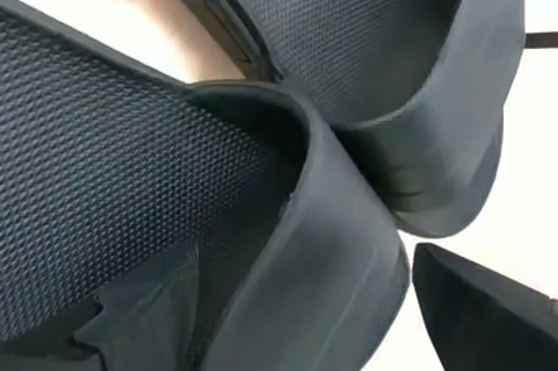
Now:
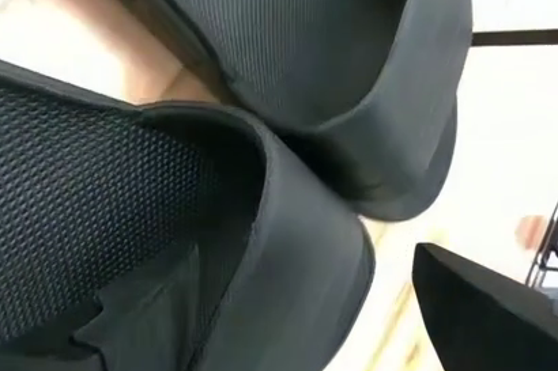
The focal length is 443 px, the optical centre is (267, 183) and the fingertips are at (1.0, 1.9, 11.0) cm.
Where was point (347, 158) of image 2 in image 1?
[391, 161]
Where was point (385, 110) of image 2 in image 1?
[433, 110]
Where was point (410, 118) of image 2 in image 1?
[457, 123]
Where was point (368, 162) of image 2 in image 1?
[411, 166]
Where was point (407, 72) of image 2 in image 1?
[457, 76]
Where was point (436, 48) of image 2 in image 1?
[487, 56]
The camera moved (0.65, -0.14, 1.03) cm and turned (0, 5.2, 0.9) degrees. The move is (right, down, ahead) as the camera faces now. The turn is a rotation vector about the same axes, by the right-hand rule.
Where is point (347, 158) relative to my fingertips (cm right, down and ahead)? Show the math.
Same point in image 1: (391, 161)
Lens distortion: small
Without the rotation = (391, 161) rotated by (0, -5.2, -0.9) degrees = (348, 160)
Parallax in y = 160 − 158 = 2 px, too small to triangulate
Estimated depth ≈ 15.1 cm
Right of the camera = (x − centre x) × depth / focal length = (347 − 267) × 15.1 / 443 = 2.7 cm
Down from the camera = (y − centre y) × depth / focal length = (158 − 183) × 15.1 / 443 = -0.9 cm
From the fingertips = (right, down, depth) − fingertips = (2.7, -0.9, 15.1) − (1.0, 1.9, 11.0) = (1.7, -2.8, 4.1) cm
Would closing now pinch that exact spot? no
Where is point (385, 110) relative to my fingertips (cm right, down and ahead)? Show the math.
Same point in image 1: (433, 110)
Lens distortion: small
Without the rotation = (433, 110) rotated by (0, -5.2, -0.9) degrees = (387, 110)
Parallax in x = 387 − 385 = 2 px, too small to triangulate
Estimated depth ≈ 14.2 cm
Right of the camera = (x − centre x) × depth / focal length = (385 − 267) × 14.2 / 443 = 3.8 cm
Down from the camera = (y − centre y) × depth / focal length = (110 − 183) × 14.2 / 443 = -2.3 cm
From the fingertips = (right, down, depth) − fingertips = (3.8, -2.3, 14.2) − (1.0, 1.9, 11.0) = (2.8, -4.2, 3.2) cm
Would closing now pinch that exact spot? no
